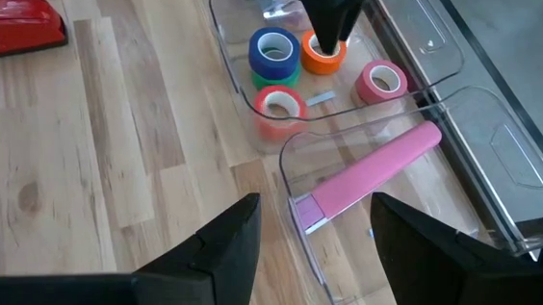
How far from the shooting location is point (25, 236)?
1.021 feet

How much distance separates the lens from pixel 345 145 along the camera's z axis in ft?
1.284

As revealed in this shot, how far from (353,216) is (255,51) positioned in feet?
0.727

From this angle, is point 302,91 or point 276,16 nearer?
point 302,91

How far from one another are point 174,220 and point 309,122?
0.195 metres

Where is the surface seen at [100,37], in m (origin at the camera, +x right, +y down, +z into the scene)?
(-0.216, -0.147, 0.408)

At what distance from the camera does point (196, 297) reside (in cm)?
5.2

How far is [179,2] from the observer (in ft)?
1.467

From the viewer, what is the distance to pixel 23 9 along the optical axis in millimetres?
357

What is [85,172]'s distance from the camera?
34.1 centimetres

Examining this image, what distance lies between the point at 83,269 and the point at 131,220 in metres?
0.059

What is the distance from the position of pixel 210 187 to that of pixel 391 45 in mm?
327

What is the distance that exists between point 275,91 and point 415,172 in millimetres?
203

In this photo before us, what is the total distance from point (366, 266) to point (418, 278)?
28.6cm

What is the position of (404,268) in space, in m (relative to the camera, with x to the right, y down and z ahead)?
(0.035, 0.031, 0.080)

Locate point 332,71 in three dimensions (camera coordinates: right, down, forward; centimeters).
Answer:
(8.4, -11.1, 42.6)

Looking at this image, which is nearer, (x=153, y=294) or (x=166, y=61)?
(x=153, y=294)

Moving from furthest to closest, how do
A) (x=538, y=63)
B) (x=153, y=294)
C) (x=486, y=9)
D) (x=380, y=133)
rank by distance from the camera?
(x=486, y=9)
(x=538, y=63)
(x=380, y=133)
(x=153, y=294)

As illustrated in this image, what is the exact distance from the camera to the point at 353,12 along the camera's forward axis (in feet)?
1.006

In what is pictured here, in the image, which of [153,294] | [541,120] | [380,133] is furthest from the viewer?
[541,120]

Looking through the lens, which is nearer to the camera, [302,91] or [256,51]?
[256,51]

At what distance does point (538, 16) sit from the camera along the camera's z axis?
1850mm

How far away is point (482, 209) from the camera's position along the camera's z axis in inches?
14.36
